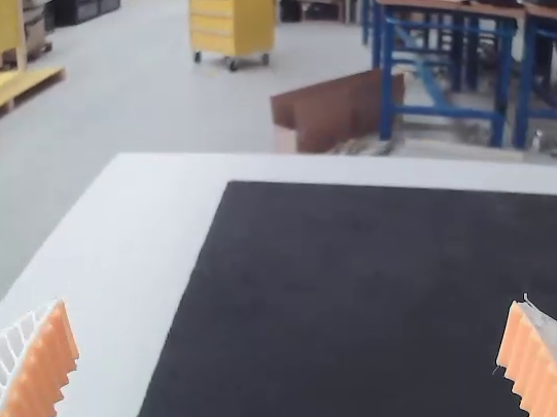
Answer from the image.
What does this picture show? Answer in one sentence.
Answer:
A white tabletop with a bare black mat on it, seen between two orange ribbed gripper fingers, with a workshop floor, a yellow wheeled cabinet and blue-framed workbenches in the background.
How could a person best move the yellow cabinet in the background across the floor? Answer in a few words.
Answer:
Roll it on its wheels.
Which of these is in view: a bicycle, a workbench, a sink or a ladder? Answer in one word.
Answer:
Workbench
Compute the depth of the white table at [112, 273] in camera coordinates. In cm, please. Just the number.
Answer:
73.3
